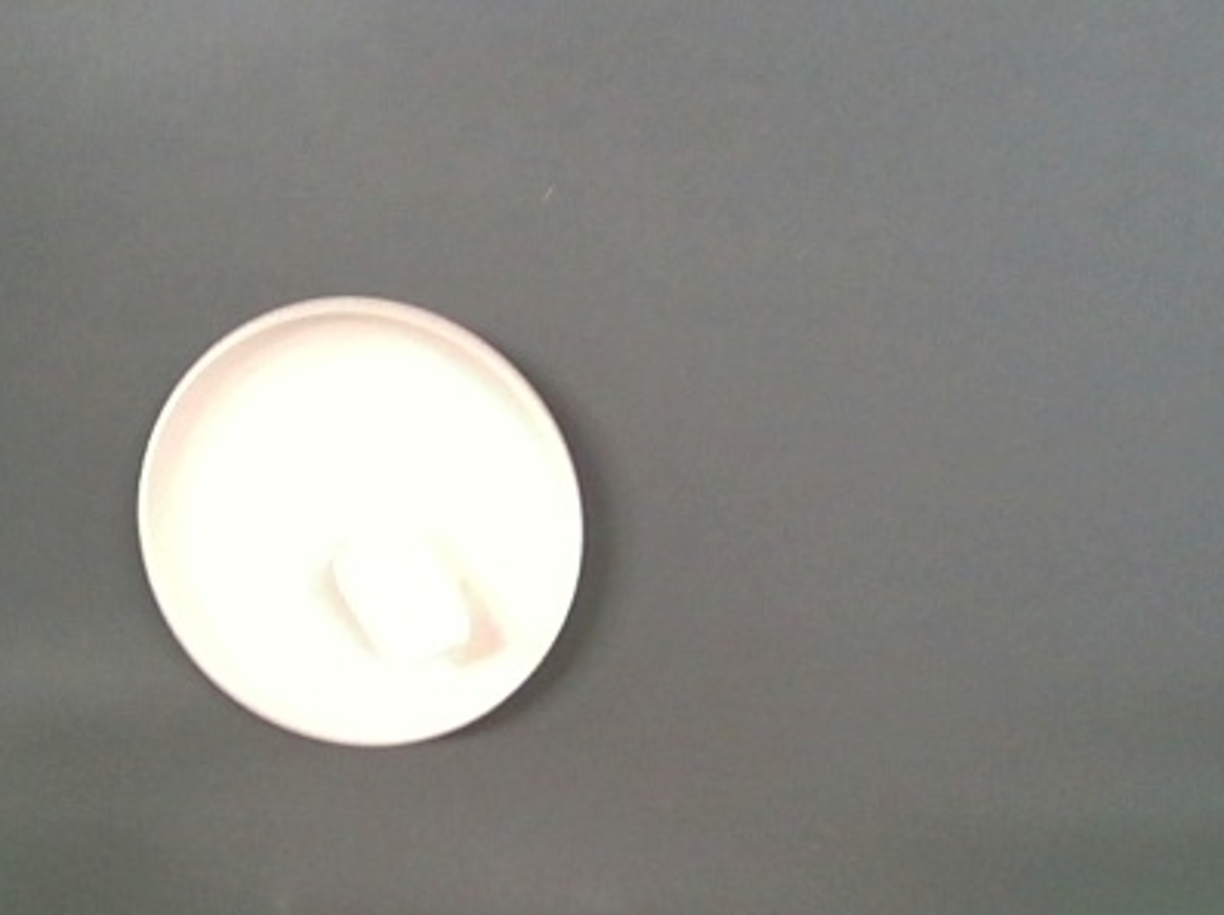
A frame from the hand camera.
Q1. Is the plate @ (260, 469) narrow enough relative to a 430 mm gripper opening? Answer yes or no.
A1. yes

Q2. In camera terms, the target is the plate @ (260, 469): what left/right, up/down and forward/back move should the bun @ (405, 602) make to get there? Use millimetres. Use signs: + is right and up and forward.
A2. -67, +60, +20

